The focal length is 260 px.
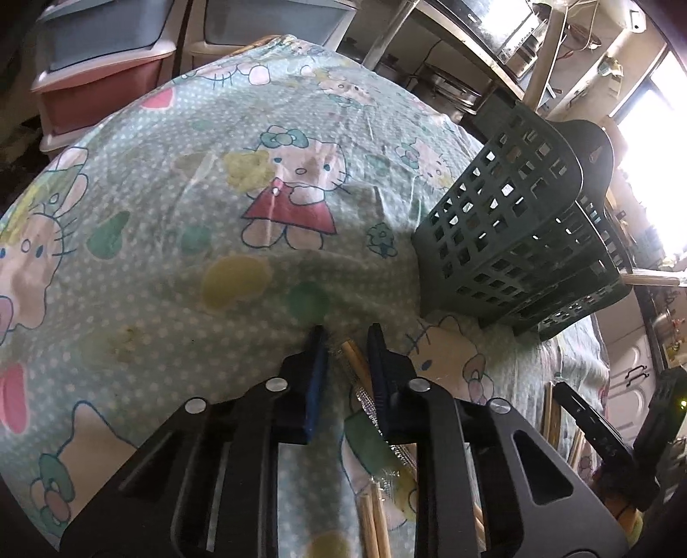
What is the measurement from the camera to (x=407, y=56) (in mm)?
771

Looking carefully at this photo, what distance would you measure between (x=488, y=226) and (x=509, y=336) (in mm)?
112

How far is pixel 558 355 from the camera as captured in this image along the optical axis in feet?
0.64

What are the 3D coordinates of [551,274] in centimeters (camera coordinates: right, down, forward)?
(11.9, 0.0, 11.6)

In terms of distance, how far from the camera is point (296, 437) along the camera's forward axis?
63mm

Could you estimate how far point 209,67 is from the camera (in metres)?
0.19

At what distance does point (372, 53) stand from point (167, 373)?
640 millimetres

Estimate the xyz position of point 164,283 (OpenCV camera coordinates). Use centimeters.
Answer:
(-7.6, 0.4, 9.4)

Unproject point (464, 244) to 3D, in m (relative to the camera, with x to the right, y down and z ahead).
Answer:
(0.066, -0.016, 0.132)

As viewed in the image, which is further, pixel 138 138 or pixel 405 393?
pixel 138 138

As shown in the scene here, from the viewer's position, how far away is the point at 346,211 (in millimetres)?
159

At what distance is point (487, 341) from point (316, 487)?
0.476 ft

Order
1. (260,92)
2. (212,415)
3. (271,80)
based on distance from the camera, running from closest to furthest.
(212,415) → (260,92) → (271,80)

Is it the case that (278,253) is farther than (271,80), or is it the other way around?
(271,80)

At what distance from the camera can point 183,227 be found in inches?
4.33

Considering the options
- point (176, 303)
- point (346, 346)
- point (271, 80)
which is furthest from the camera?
point (271, 80)

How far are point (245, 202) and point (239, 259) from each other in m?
0.04

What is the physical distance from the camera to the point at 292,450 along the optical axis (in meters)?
0.08

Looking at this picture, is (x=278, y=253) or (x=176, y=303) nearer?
(x=176, y=303)

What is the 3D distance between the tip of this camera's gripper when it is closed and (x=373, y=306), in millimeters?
24

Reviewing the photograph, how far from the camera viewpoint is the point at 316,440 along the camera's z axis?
0.09 meters

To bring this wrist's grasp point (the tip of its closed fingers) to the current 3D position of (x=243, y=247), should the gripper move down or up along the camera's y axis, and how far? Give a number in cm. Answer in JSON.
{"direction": "up", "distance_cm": 4.7}

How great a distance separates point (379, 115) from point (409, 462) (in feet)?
1.08

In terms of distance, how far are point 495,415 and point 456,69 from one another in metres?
1.44

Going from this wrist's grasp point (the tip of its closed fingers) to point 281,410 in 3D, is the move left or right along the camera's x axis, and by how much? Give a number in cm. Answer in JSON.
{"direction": "left", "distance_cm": 1.8}

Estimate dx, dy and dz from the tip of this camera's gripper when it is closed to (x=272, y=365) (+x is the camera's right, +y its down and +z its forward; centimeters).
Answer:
(-2.8, 0.2, -3.1)

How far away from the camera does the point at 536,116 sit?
0.09 m
